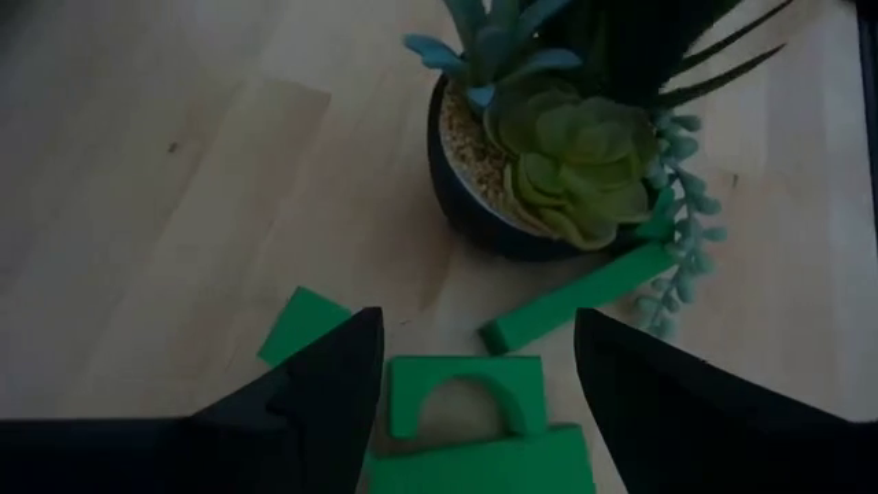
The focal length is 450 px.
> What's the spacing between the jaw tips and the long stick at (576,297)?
Roughly 102 millimetres.
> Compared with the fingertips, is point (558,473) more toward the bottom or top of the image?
Point (558,473) is nearer the bottom of the image than the fingertips.
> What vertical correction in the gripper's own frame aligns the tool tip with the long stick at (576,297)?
32 millimetres down.
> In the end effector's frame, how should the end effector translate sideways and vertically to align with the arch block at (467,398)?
1 millimetre right and 72 millimetres down.
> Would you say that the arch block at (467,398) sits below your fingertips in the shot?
Yes.
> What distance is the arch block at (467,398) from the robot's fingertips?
Roughly 96 millimetres.
